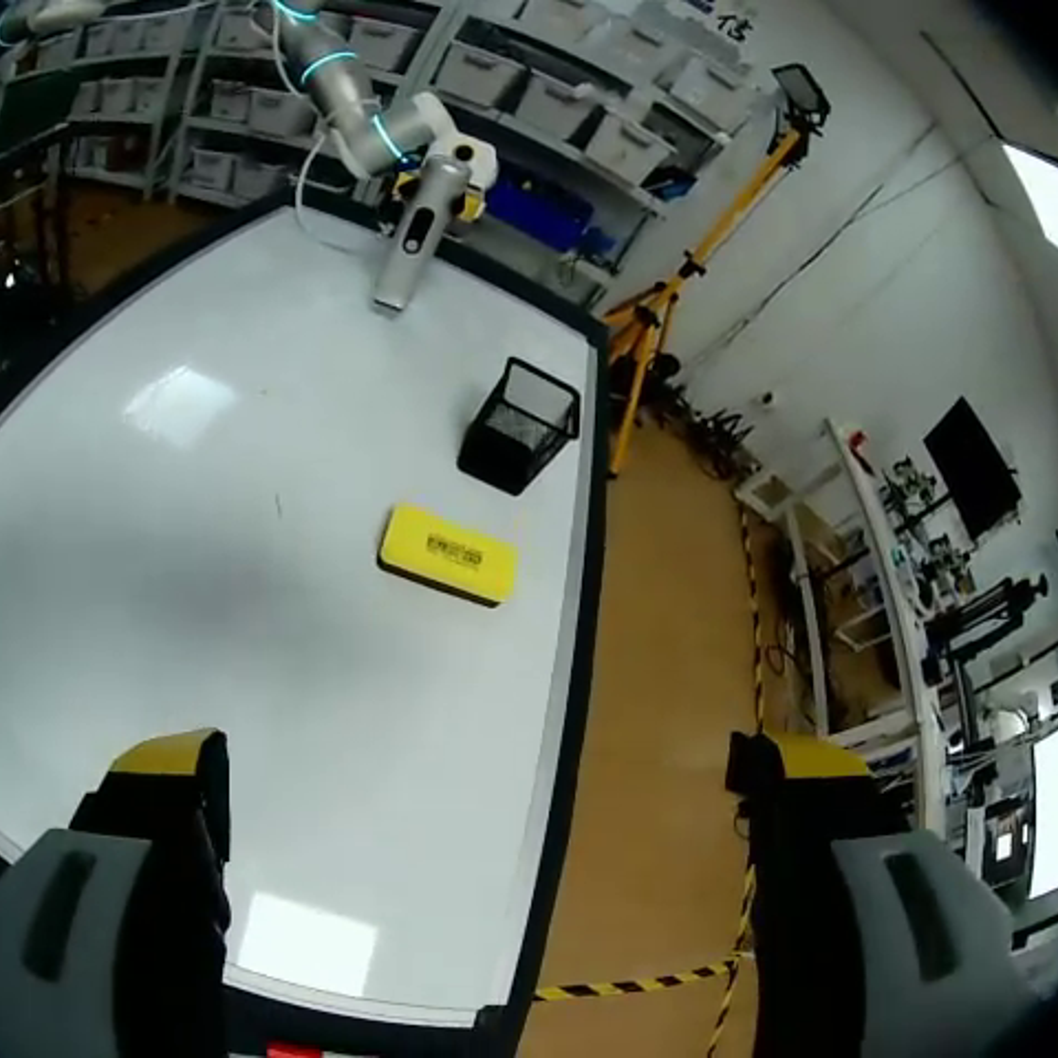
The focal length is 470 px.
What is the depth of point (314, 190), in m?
0.637
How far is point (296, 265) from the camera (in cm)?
50.3
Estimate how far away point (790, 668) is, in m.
1.865
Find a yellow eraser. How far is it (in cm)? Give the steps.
Pixel: (426, 549)
Edges: (386, 533), (514, 581)
Apparent size = sqrt((514 - 386)^2 + (581 - 533)^2) = 137 px
True size ≈ 10.8 cm
Depth = focal length * true size / apparent size = 470 * 10.8 / 137 = 37.1 cm
